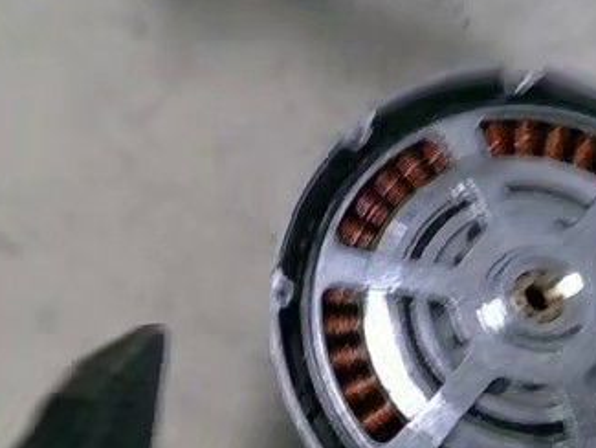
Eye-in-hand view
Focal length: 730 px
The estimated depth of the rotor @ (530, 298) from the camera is 115 mm.
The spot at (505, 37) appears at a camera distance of 160 mm.
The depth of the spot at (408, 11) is 166 mm.
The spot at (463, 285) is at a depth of 117 mm.
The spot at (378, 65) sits 161 mm from the camera.
